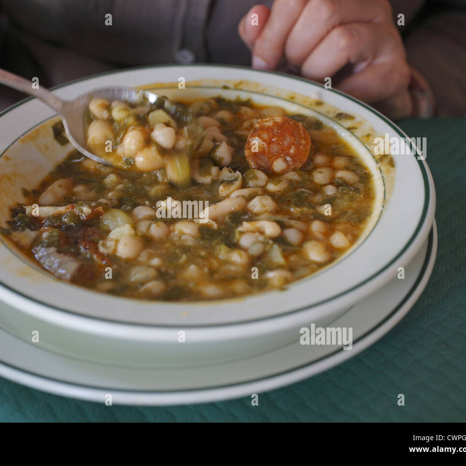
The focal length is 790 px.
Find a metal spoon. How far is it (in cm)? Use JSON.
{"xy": [22, 84], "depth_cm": 43.3}
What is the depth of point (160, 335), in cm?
31.1
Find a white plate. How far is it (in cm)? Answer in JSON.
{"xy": [127, 379], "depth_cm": 32.6}
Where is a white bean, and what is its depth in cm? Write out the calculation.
Pixel: (262, 227)
Opposite edges: (239, 226), (281, 230)
Size in pixels = sqrt((281 - 239)**2 + (230 - 226)**2) = 42 px
Physical size ~ 2.0 cm
Distance = focal length * physical size / size in pixels = 790 * 2.0 / 42 = 37.6 cm
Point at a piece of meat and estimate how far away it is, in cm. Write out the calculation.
Pixel: (277, 145)
Opposite edges: (244, 151), (309, 139)
Size in pixels = sqrt((309 - 244)**2 + (151 - 139)**2) = 66 px
Physical size ~ 3.6 cm
Distance = focal length * physical size / size in pixels = 790 * 3.6 / 66 = 43.1 cm
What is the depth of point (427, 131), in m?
0.507
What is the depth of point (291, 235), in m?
0.386
